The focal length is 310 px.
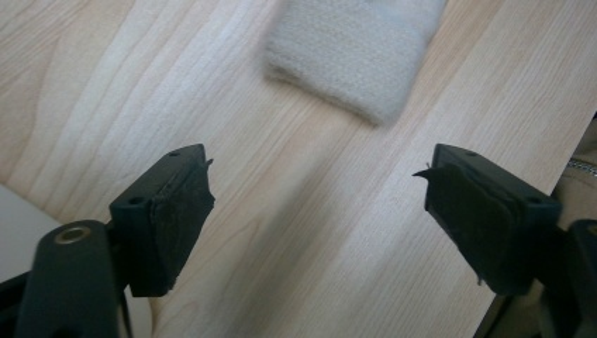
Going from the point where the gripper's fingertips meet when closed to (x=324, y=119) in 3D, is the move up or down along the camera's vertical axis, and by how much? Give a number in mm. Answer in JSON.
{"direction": "up", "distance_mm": 22}

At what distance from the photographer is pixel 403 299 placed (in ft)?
0.510

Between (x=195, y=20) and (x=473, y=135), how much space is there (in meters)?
0.164

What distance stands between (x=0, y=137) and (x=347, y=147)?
0.548ft

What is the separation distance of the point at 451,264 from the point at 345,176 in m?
0.073

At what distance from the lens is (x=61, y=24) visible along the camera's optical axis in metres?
0.153

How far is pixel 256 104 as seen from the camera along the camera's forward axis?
0.159 meters

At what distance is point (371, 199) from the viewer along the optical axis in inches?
6.27

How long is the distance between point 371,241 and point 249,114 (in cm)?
9.0

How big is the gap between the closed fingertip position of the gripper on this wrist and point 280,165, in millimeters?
51

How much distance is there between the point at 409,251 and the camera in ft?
0.520

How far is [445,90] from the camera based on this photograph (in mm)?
171

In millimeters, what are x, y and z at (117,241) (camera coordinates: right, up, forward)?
(-43, -17, 71)

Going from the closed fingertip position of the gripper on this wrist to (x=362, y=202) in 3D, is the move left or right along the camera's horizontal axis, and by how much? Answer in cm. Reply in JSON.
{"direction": "right", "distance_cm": 2.8}

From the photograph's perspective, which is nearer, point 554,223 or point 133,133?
point 554,223

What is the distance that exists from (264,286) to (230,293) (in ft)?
0.054

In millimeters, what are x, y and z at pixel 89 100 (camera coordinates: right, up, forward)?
(-103, 34, 150)

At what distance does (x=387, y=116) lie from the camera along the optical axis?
0.158 m

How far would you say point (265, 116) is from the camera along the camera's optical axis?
0.158 metres

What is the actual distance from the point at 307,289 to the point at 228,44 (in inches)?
5.21

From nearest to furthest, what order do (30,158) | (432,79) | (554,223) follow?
(554,223)
(30,158)
(432,79)

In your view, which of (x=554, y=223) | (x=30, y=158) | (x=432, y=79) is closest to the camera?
(x=554, y=223)

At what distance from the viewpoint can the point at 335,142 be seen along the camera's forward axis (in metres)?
0.161

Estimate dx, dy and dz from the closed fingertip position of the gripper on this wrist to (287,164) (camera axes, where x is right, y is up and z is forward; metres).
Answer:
(-0.010, -0.002, 0.049)

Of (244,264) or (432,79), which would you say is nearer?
(244,264)

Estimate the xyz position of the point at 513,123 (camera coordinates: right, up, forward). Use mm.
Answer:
(123, 26, 173)
